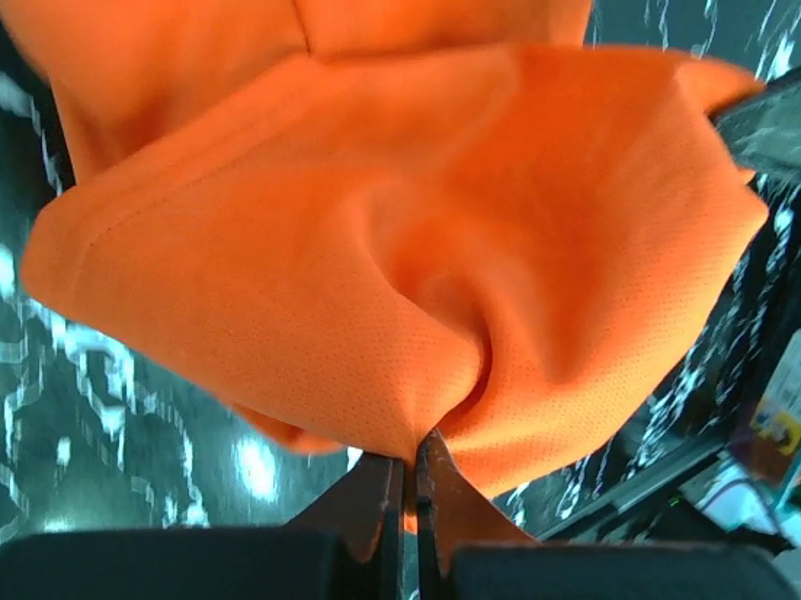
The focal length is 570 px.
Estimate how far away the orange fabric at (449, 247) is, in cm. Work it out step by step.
True size ≈ 18.7 cm
Edge pixels: (28, 247), (743, 247)
Size in the image = 743 - 28 = 715 px
Depth = focal length · true size / size in the image = 570 · 18.7 / 715 = 14.9 cm
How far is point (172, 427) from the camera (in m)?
0.24
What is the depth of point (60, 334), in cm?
19.5
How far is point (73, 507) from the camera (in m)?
0.23
